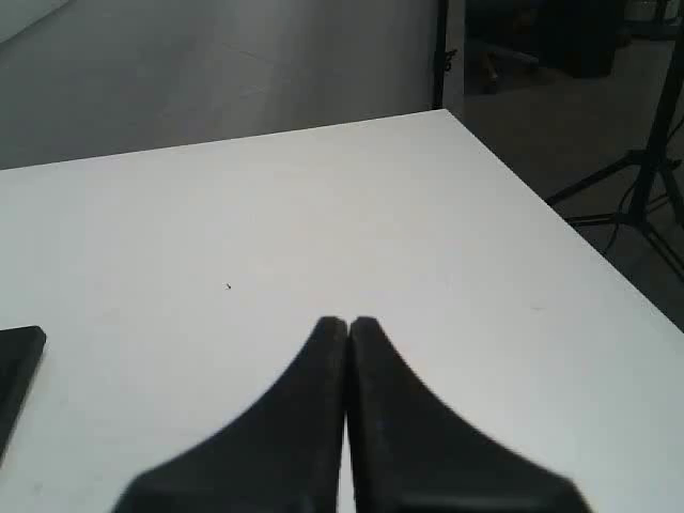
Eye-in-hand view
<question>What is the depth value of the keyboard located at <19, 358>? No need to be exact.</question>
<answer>34 cm</answer>
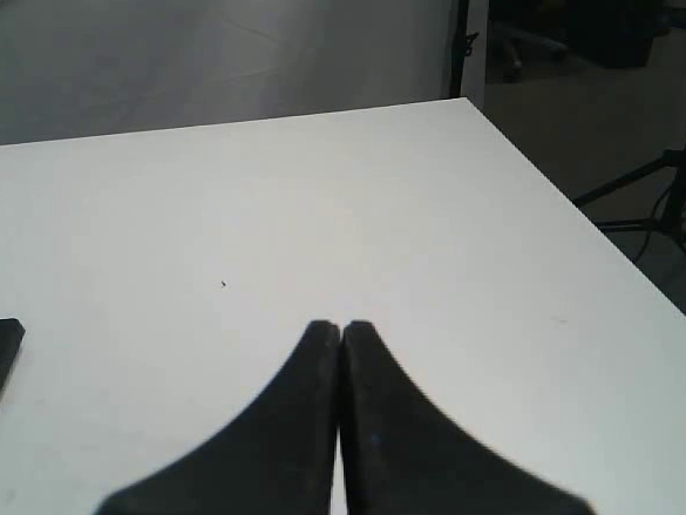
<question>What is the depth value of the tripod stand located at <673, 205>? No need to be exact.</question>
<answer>133 cm</answer>
